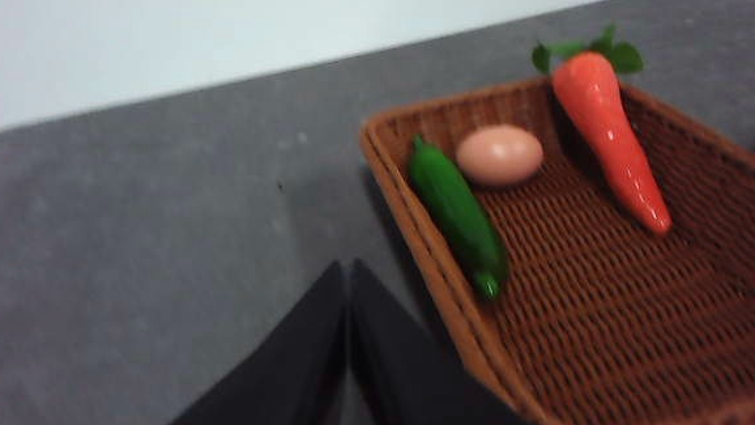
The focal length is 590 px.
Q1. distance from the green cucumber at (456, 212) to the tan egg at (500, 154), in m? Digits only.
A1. 0.066

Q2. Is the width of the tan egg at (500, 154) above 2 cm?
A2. Yes.

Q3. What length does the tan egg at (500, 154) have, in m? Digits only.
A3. 0.061

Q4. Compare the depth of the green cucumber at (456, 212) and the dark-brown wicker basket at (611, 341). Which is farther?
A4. green cucumber

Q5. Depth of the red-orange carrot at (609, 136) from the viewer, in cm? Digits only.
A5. 38.9

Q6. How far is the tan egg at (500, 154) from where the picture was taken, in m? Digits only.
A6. 0.402

